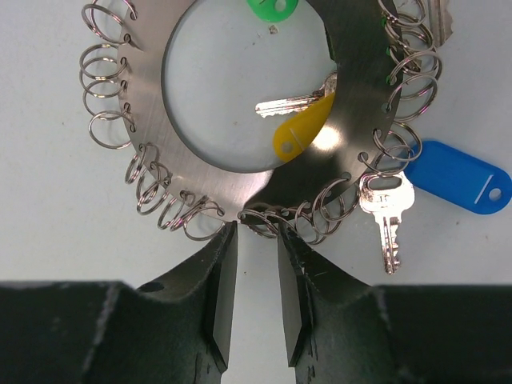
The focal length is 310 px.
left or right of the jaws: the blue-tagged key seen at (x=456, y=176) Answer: right
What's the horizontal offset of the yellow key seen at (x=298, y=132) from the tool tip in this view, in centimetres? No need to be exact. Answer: right by 2 cm
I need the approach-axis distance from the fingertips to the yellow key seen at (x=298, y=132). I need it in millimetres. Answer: about 41 mm
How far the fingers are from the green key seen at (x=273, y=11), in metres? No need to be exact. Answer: about 0.11 m
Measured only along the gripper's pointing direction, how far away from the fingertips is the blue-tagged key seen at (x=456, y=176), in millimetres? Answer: about 16 mm
